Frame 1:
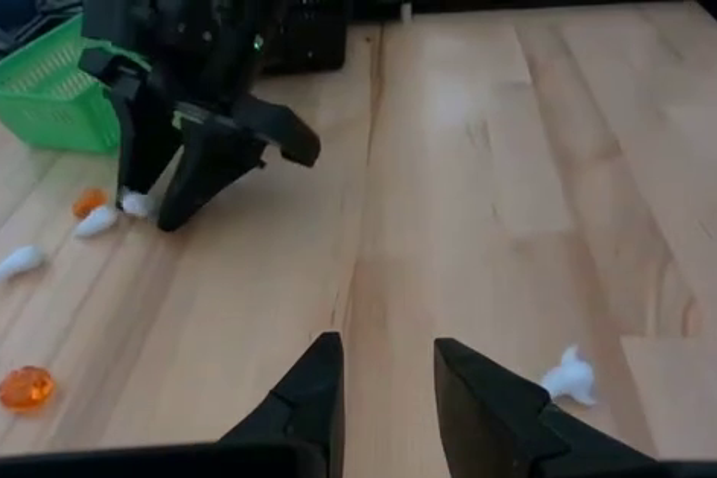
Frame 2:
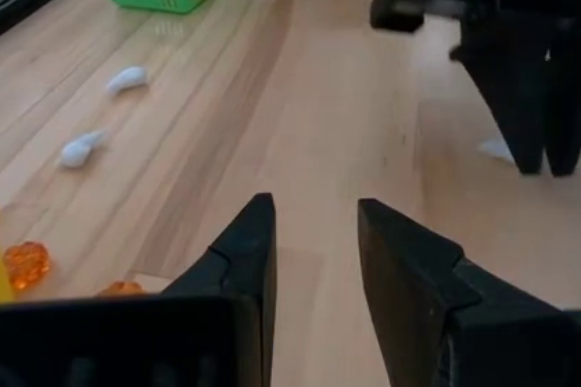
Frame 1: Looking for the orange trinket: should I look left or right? Left.
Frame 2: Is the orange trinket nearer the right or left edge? Left.
